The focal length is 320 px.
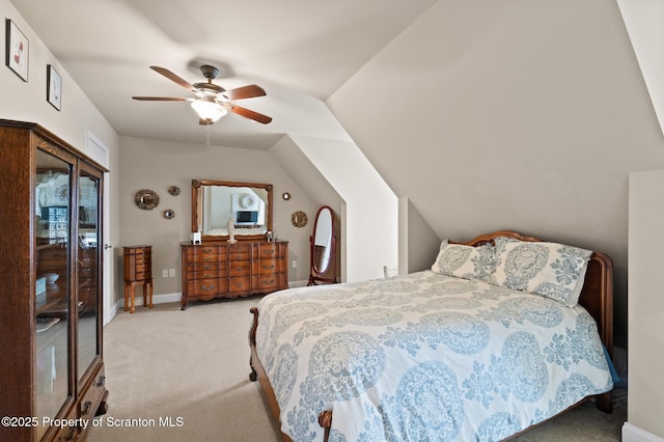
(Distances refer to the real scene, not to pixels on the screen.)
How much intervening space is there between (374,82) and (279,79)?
0.75 metres

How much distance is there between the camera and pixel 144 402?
2145 mm

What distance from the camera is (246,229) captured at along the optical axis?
5031 millimetres

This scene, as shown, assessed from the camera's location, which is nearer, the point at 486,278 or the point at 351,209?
the point at 486,278

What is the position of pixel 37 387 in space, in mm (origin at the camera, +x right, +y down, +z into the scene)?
(-1119, 634, 1215)

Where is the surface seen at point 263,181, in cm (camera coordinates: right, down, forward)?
(-112, -65, 516)

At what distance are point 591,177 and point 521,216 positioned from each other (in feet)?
2.33

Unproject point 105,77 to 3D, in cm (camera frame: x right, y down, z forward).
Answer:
(-182, -115, 256)

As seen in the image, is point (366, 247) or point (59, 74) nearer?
point (59, 74)

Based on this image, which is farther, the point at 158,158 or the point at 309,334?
the point at 158,158

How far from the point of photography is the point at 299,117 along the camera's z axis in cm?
357

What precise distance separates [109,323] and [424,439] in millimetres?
3799

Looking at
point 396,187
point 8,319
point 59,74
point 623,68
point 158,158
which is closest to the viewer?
point 8,319

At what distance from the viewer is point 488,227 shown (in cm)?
304

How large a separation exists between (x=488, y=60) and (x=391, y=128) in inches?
40.0

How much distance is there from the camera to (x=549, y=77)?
5.40ft

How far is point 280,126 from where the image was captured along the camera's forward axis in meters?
3.90

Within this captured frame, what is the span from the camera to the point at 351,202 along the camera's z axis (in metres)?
4.79

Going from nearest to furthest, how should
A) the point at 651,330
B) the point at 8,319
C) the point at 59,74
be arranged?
the point at 8,319, the point at 651,330, the point at 59,74

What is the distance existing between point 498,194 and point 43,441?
302 centimetres

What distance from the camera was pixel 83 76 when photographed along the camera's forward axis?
254 centimetres

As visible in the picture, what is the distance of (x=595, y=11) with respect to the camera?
1321 mm

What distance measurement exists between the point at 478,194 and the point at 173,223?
13.2ft
